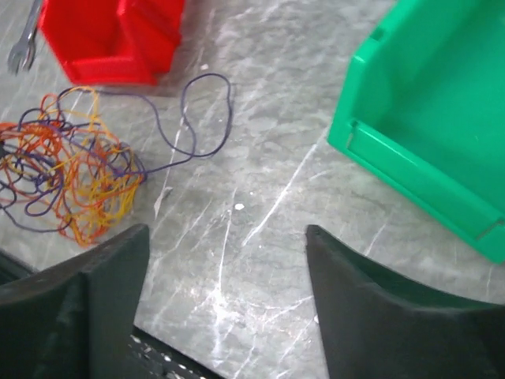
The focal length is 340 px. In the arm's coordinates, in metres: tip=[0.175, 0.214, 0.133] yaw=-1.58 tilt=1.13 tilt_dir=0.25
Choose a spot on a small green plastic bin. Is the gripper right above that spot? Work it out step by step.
Small green plastic bin: pixel (450, 122)
Where the gripper would land: (310, 240)
Offset right in the picture ~ 0.098 m
Offset up in the picture ~ 0.076 m
Picture right, in the arm's axes = (cos(yaw), sin(yaw)) = (cos(-1.58), sin(-1.58)) = (-0.009, -1.000)
Picture up, in the arm's axes = (-sin(yaw), cos(yaw)) = (1.000, -0.009)
Move = offset right * picture right + offset up * picture up = 0.098 * (-0.009, -1.000) + 0.076 * (1.000, -0.009) = (0.075, -0.099) m
Target = tip + move = (0.175, 0.214) + (0.075, -0.099) = (0.250, 0.115) m
Length of the move = sqrt(0.075**2 + (-0.099)**2) = 0.124 m
Lined up (within 0.02 m)? 0.124 >= 0.02, so no
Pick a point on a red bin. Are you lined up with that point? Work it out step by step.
Red bin: pixel (113, 39)
Where the gripper would land: (310, 240)
Offset right in the picture ~ -0.222 m
Offset up in the picture ~ 0.235 m
Picture right, in the arm's axes = (cos(yaw), sin(yaw)) = (cos(-1.58), sin(-1.58)) = (-0.009, -1.000)
Picture up, in the arm's axes = (-sin(yaw), cos(yaw)) = (1.000, -0.009)
Move = offset right * picture right + offset up * picture up = -0.222 * (-0.009, -1.000) + 0.235 * (1.000, -0.009) = (0.237, 0.220) m
Target = tip + move = (0.175, 0.214) + (0.237, 0.220) = (0.412, 0.434) m
Length of the move = sqrt(0.237**2 + 0.220**2) = 0.323 m
Lined up (within 0.02 m)? 0.323 >= 0.02, so no
